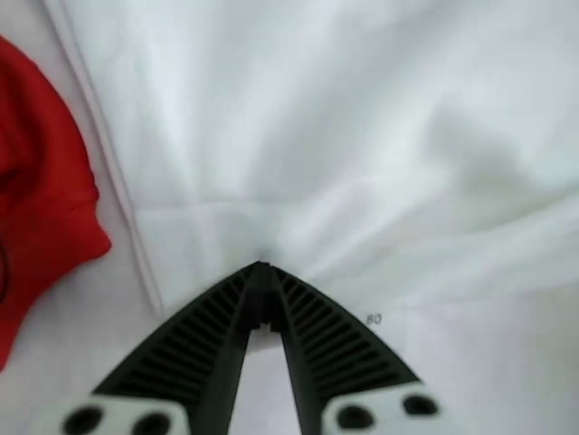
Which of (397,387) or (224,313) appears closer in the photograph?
(397,387)

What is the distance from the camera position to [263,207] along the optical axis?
0.123 m

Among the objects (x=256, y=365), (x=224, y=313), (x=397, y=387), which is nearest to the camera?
(x=397, y=387)

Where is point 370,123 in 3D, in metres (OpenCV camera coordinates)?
(0.023, -0.026, 0.115)

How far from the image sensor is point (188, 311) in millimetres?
104

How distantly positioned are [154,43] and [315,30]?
0.044 meters

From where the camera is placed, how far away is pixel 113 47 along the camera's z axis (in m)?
0.111

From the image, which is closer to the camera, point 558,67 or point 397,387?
point 397,387

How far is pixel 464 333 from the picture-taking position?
0.131m

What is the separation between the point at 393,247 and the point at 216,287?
54 millimetres

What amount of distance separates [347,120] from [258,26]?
35 mm

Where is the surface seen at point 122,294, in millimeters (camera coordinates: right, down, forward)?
(-53, 24, 130)

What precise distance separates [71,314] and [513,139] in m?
0.144

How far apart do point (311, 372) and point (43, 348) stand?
0.099 metres

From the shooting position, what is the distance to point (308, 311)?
105 mm

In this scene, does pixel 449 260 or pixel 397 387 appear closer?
pixel 397 387

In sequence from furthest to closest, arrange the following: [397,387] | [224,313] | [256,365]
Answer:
1. [256,365]
2. [224,313]
3. [397,387]

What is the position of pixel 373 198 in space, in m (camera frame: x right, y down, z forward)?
(0.025, -0.006, 0.121)

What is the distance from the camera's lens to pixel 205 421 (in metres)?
0.076

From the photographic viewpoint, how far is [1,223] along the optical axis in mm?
109

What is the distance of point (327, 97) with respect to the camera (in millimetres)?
115

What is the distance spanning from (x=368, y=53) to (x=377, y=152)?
0.027 meters

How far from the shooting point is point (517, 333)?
0.427 ft
